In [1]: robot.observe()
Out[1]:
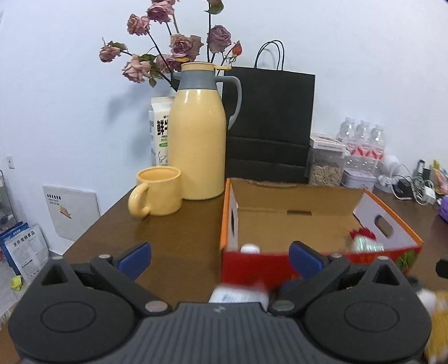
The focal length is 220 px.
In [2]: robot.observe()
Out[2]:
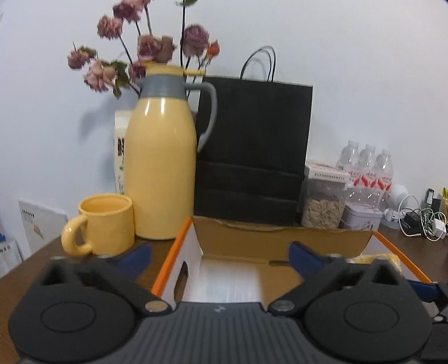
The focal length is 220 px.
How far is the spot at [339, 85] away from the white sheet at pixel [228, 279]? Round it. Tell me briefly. The distance is about 57 centimeters.
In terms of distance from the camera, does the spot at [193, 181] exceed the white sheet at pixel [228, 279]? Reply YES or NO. YES
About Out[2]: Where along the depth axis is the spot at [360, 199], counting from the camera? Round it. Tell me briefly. The depth is 52 centimeters.
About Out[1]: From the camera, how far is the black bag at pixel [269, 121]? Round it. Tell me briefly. About 57 centimeters.
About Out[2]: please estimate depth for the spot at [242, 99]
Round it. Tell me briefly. Maybe 46 centimeters.
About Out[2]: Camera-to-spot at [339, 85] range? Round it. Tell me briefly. Approximately 51 centimeters.
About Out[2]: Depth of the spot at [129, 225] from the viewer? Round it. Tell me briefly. Estimated at 33 centimeters.
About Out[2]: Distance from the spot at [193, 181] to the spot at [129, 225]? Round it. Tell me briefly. About 15 centimeters apart.
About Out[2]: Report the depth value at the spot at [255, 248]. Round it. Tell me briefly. Depth: 33 centimeters.
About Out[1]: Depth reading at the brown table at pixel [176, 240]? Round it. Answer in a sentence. The camera is 36 centimeters from the brown table at pixel [176, 240].
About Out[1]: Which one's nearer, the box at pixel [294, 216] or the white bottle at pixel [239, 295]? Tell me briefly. The white bottle is nearer.
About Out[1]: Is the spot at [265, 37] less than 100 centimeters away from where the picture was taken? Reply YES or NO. YES
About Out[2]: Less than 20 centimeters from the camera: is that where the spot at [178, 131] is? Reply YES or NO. NO
